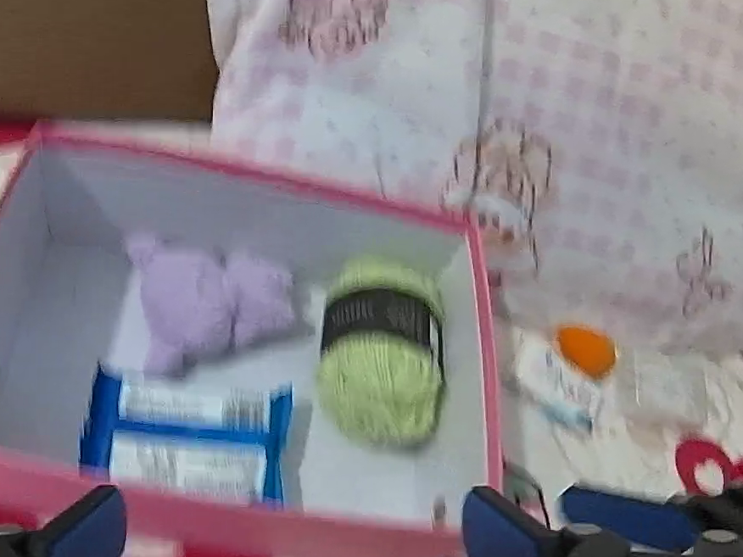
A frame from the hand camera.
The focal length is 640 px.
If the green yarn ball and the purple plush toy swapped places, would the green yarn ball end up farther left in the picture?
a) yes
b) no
a
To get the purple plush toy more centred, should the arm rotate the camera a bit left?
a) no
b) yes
b
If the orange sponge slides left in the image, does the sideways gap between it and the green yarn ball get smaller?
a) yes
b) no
a
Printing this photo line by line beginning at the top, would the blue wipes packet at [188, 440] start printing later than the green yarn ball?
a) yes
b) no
a
